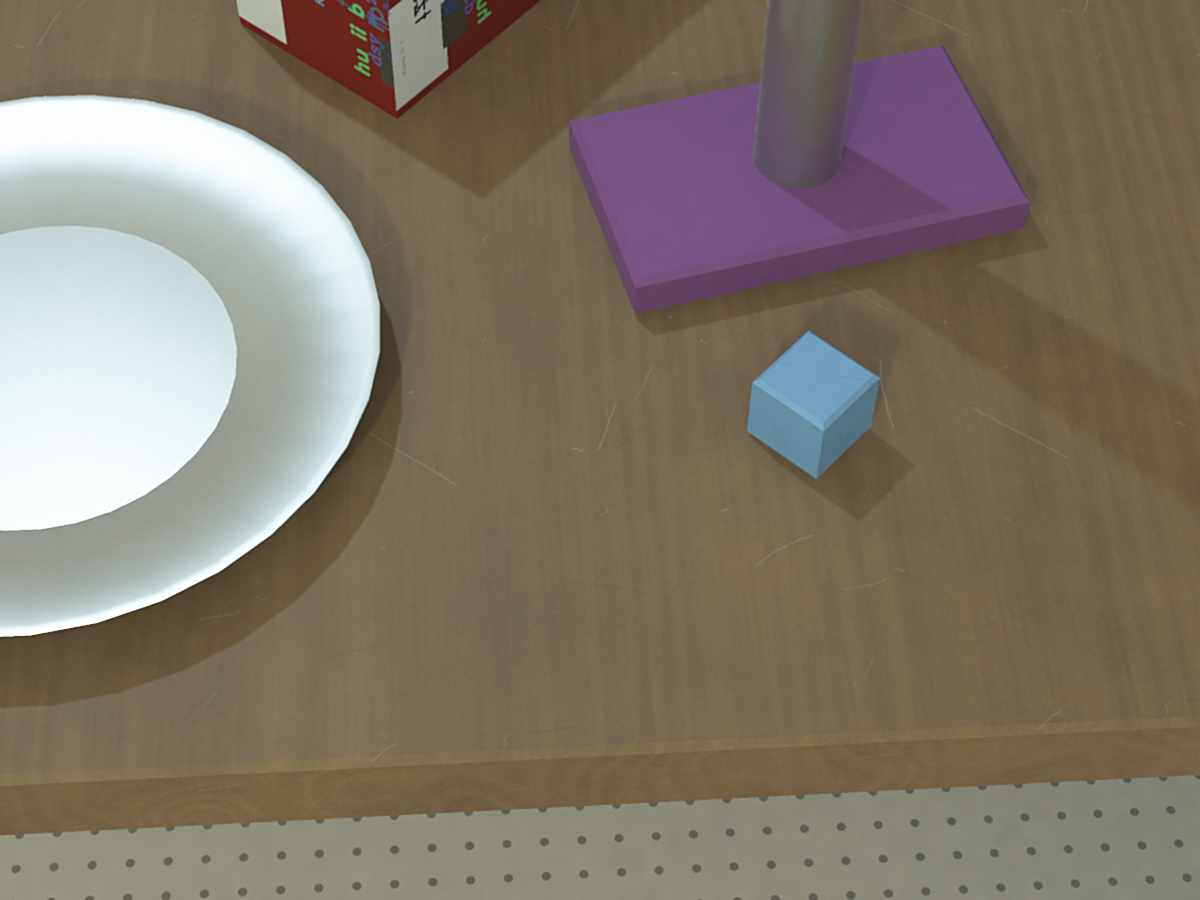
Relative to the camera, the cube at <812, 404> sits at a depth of 58 centimetres.
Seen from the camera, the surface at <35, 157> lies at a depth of 64 centimetres.
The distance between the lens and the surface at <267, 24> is 68 centimetres.
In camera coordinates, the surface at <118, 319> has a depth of 62 centimetres.
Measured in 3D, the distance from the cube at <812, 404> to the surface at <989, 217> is 10 centimetres.
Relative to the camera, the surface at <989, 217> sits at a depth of 64 centimetres.
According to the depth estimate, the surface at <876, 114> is 65 centimetres from the camera.
